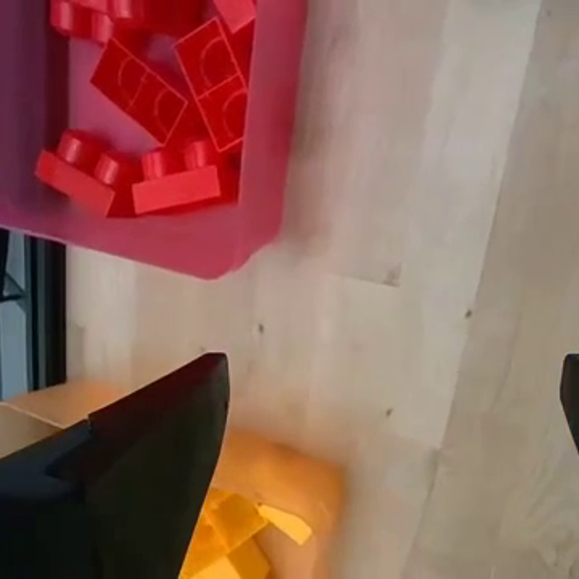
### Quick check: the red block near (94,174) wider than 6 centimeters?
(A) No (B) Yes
(A) No

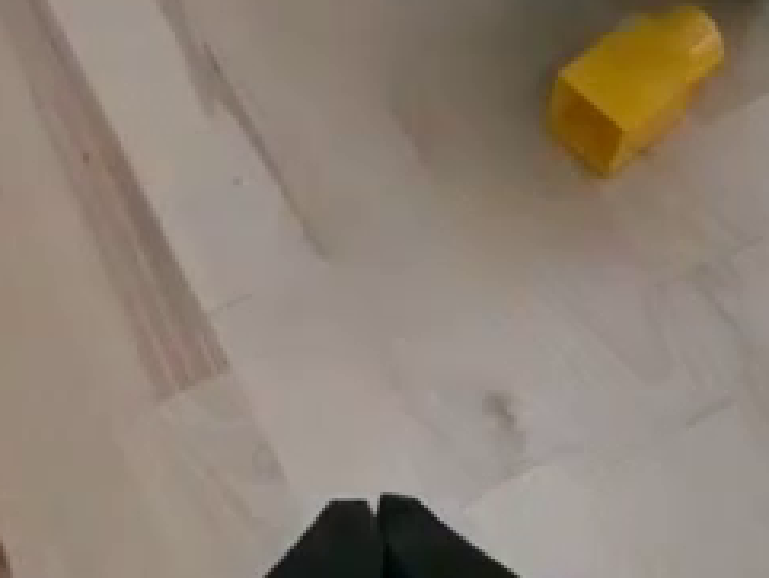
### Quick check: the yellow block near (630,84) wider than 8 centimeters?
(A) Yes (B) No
(B) No

